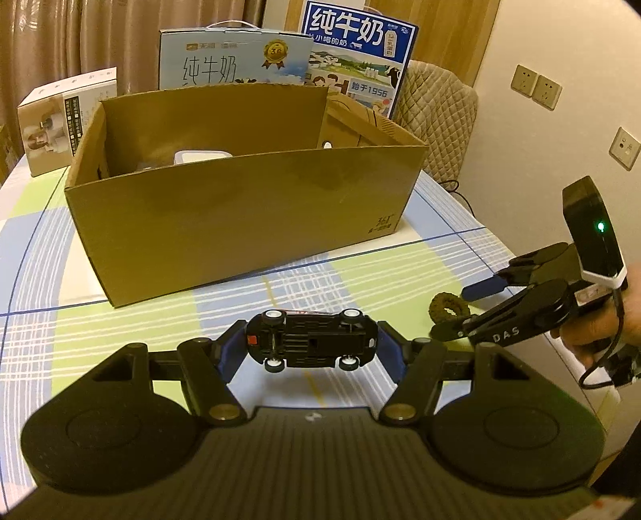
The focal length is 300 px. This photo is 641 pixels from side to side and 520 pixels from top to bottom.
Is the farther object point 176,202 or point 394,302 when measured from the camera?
point 394,302

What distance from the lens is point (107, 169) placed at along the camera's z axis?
1.007ft

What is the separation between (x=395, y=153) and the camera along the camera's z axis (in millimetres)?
270

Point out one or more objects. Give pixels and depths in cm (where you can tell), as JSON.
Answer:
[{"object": "open brown cardboard box", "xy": [240, 224], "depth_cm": 23.6}, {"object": "black toy car", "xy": [311, 339], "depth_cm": 13.9}, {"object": "small product box", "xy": [66, 120]}]

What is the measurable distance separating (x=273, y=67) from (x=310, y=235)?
0.36 m

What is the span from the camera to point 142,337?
0.21m

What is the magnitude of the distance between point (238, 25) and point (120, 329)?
1.32 metres

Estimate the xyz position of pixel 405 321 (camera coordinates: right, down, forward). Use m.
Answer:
(0.090, 0.066, 0.280)

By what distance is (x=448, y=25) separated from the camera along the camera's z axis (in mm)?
600

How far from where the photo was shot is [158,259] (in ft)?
0.71

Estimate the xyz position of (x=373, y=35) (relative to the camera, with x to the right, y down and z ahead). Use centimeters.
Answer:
(11.7, -42.9, 46.4)

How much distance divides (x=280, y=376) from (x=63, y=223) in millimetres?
321

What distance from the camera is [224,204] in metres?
0.21

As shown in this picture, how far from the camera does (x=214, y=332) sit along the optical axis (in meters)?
0.24

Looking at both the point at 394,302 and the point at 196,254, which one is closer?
the point at 196,254

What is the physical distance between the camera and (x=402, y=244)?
14.52 inches

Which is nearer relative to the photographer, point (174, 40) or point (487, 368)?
point (487, 368)

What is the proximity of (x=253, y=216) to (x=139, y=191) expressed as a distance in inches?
3.75
